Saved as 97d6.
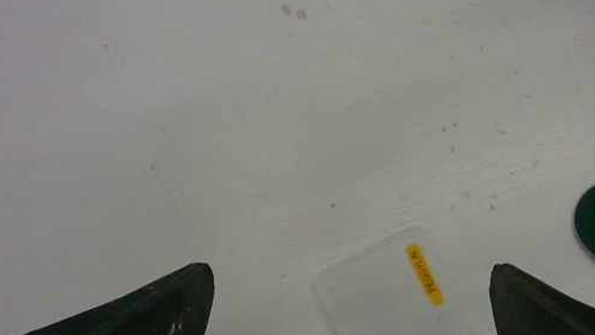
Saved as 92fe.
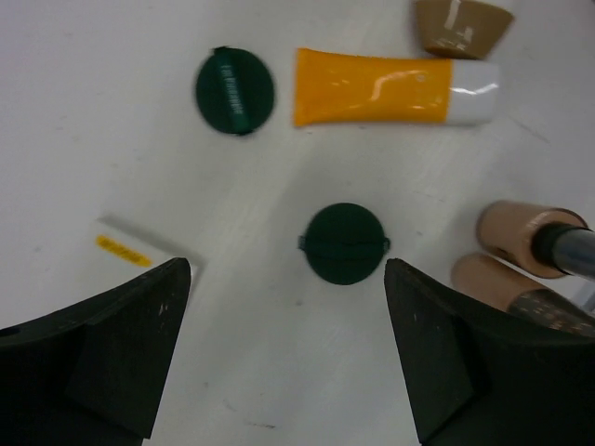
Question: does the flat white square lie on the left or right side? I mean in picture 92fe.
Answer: Left

